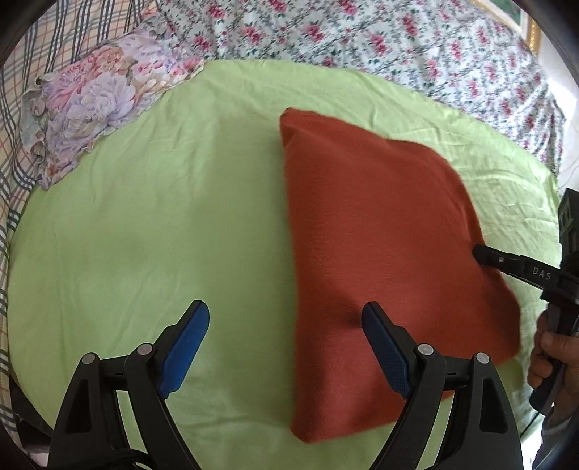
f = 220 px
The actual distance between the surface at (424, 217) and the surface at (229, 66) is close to 49.0 cm.
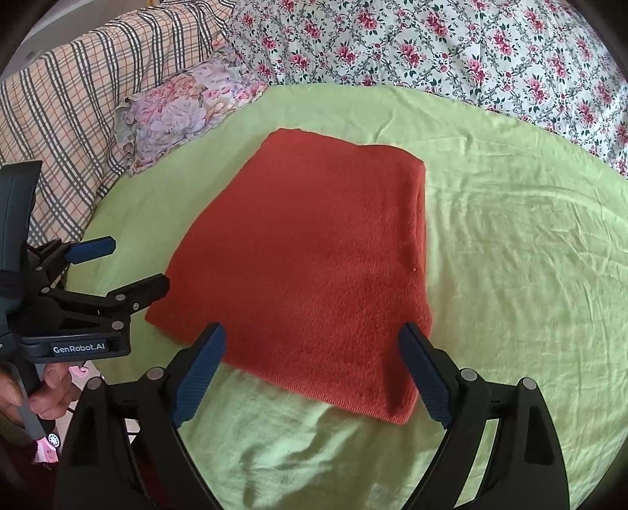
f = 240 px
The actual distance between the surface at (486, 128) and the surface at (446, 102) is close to 9.9 cm.
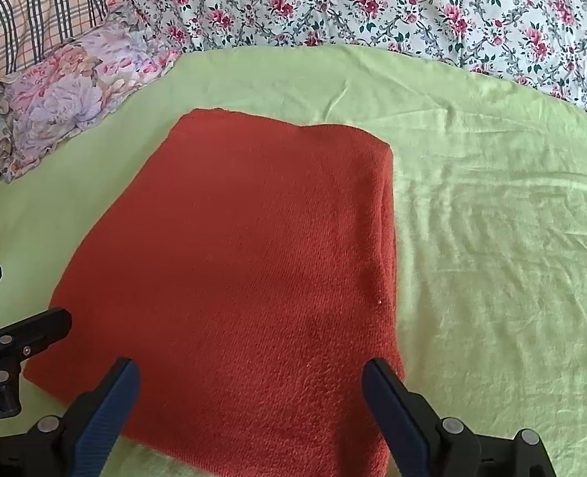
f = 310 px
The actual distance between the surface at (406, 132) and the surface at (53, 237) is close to 42.6 cm.
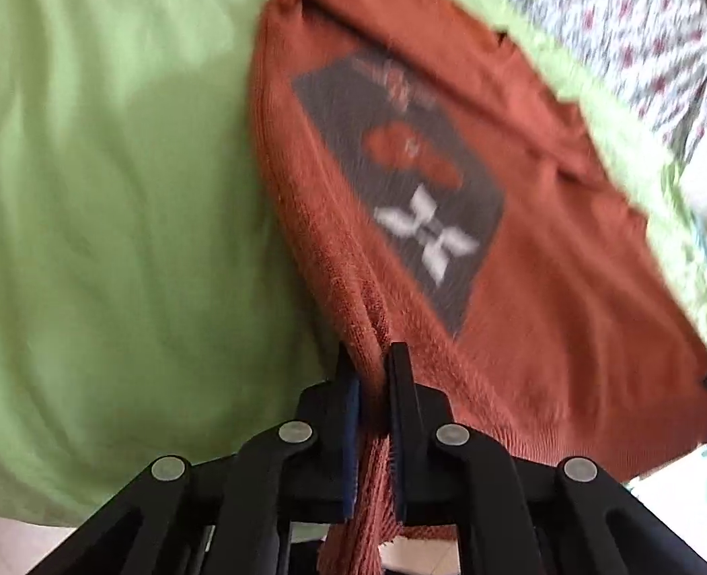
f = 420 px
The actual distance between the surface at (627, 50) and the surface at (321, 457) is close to 97.4 cm.
